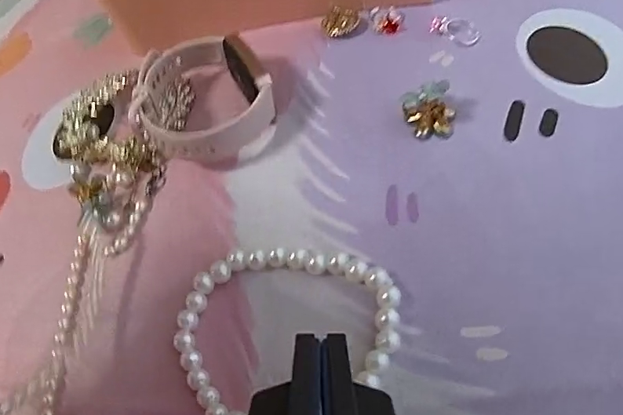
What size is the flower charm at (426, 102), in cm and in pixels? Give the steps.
True size ≈ 2.0 cm
Opposite edges: (423, 86), (433, 134)
Apparent size = sqrt((433 - 423)^2 + (134 - 86)^2) = 49 px
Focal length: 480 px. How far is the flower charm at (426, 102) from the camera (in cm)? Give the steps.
Distance = focal length * true size / apparent size = 480 * 2.0 / 49 = 19.6 cm
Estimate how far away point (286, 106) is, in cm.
20.9
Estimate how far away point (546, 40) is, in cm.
20.0
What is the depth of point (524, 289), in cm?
15.0
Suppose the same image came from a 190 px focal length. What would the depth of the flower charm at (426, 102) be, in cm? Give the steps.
Distance = focal length * true size / apparent size = 190 * 2.0 / 49 = 7.8 cm
